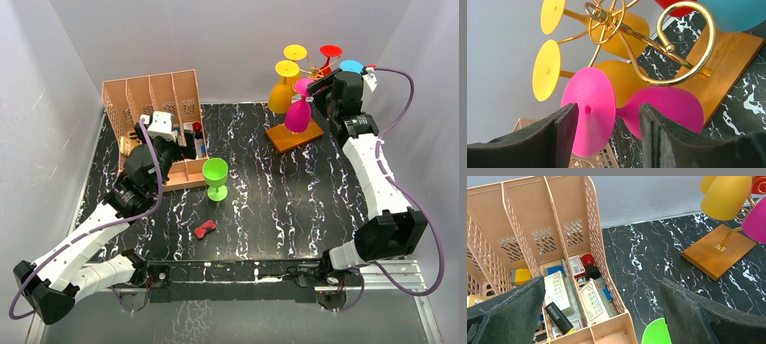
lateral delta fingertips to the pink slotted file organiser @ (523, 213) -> The side-to-side move that centers the gripper on the pink slotted file organiser @ (523, 213) is 17.9 cm left.
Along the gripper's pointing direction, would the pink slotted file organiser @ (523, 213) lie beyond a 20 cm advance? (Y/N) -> Y
